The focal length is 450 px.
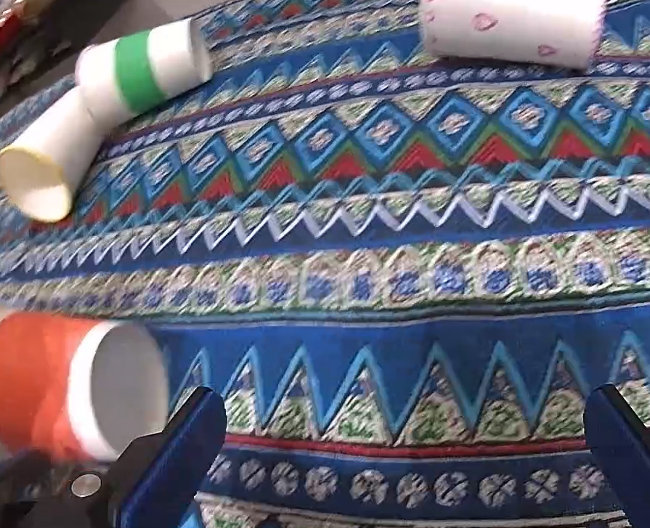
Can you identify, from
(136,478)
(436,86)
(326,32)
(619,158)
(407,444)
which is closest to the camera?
(136,478)

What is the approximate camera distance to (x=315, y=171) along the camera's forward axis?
222mm

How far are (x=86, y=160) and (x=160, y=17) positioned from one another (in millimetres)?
1046

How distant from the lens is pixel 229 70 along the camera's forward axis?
0.32 meters

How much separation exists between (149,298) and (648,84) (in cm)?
28.8

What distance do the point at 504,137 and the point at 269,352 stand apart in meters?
0.14

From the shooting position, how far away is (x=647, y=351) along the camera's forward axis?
12.3 centimetres

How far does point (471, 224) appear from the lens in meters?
0.17

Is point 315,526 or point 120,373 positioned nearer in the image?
point 315,526

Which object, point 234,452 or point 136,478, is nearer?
point 136,478

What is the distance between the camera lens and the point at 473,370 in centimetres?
14.4

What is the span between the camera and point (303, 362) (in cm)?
16.9

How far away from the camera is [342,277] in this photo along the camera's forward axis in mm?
183

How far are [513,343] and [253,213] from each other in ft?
0.45

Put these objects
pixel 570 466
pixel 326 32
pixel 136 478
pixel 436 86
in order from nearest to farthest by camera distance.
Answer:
1. pixel 136 478
2. pixel 570 466
3. pixel 436 86
4. pixel 326 32

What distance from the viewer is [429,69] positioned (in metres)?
0.24

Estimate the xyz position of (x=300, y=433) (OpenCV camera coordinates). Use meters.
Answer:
(-0.010, 0.061, 0.154)

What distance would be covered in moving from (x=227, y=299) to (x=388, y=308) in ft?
0.24

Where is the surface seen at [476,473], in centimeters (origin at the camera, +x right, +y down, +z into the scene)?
(4.6, 6.8, 12.6)

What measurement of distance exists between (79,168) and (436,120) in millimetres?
247

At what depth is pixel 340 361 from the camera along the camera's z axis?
16.4 cm

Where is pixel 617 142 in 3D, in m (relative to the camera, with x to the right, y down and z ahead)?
(0.134, -0.058, 0.170)
